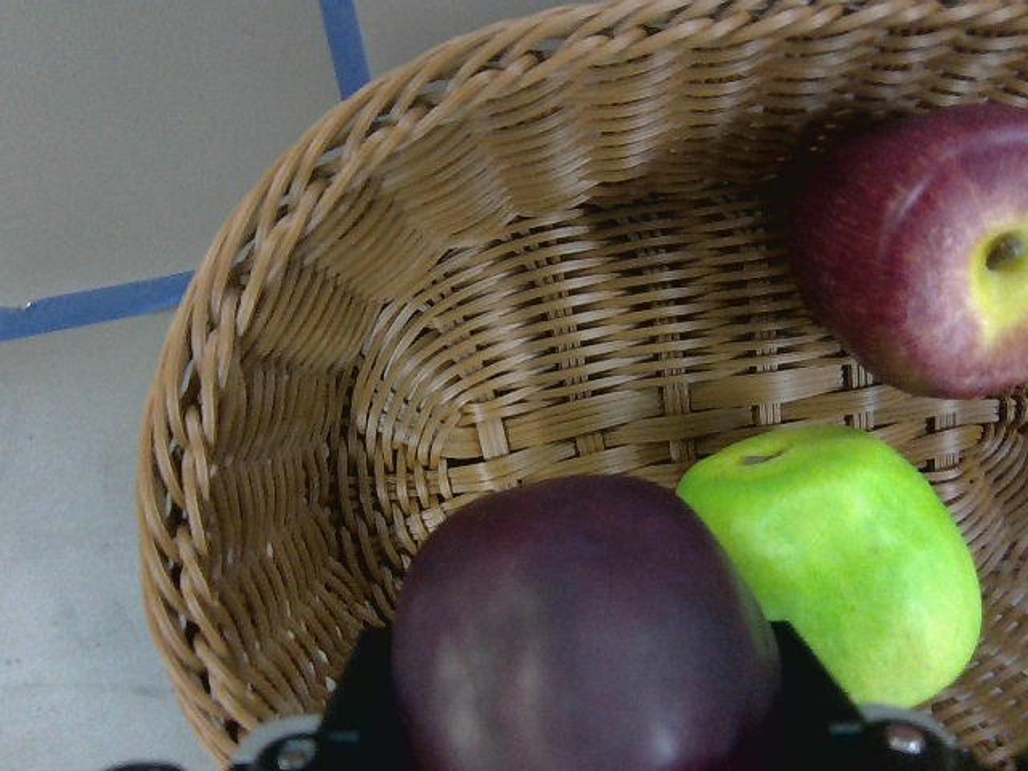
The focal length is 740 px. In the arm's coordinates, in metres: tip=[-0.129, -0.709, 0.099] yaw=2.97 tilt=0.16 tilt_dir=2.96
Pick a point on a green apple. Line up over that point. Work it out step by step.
Green apple: pixel (853, 562)
Where the gripper would land: (511, 538)
Offset right in the image: about 0.077 m
Offset up in the image: about 0.010 m (as if seen from straight overhead; perspective puts the point's pixel below the landing spot)
Image right, in the arm's axes = (cos(yaw), sin(yaw)) = (cos(2.97), sin(2.97)) = (-0.985, 0.171)
Image up, in the arm's axes = (-sin(yaw), cos(yaw)) = (-0.171, -0.985)
Move = offset right * image right + offset up * image up = 0.077 * (-0.985, 0.171) + 0.010 * (-0.171, -0.985) = (-0.078, 0.003) m
New position = tip + move = (-0.129, -0.709) + (-0.078, 0.003) = (-0.207, -0.706) m
Length of the move = sqrt((-0.078)^2 + 0.003^2) = 0.078 m
Lined up already (within 0.02 m)? 0.078 >= 0.02, so no
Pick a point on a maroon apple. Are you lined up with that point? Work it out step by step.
Maroon apple: pixel (580, 627)
Where the gripper would land: (511, 538)
Offset right in the image: about -0.006 m (as if seen from straight overhead; perspective puts the point's pixel right of the landing spot)
Offset up in the image: about 0.021 m (as if seen from straight overhead; perspective puts the point's pixel below the landing spot)
Image right, in the arm's axes = (cos(yaw), sin(yaw)) = (cos(2.97), sin(2.97)) = (-0.985, 0.171)
Image up, in the arm's axes = (-sin(yaw), cos(yaw)) = (-0.171, -0.985)
Move = offset right * image right + offset up * image up = -0.006 * (-0.985, 0.171) + 0.021 * (-0.171, -0.985) = (0.002, -0.022) m
New position = tip + move = (-0.129, -0.709) + (0.002, -0.022) = (-0.127, -0.731) m
Length of the move = sqrt(0.002^2 + (-0.022)^2) = 0.022 m
Lined up (within 0.02 m)? 0.022 >= 0.02, so no
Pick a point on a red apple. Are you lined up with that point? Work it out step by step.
Red apple: pixel (916, 257)
Where the gripper would land: (511, 538)
Offset right in the image: about 0.097 m
Offset up in the image: about 0.087 m
Image right, in the arm's axes = (cos(yaw), sin(yaw)) = (cos(2.97), sin(2.97)) = (-0.985, 0.171)
Image up, in the arm's axes = (-sin(yaw), cos(yaw)) = (-0.171, -0.985)
Move = offset right * image right + offset up * image up = 0.097 * (-0.985, 0.171) + 0.087 * (-0.171, -0.985) = (-0.110, -0.069) m
New position = tip + move = (-0.129, -0.709) + (-0.110, -0.069) = (-0.239, -0.778) m
Length of the move = sqrt((-0.110)^2 + (-0.069)^2) = 0.130 m
Lined up (within 0.02 m)? 0.130 >= 0.02, so no
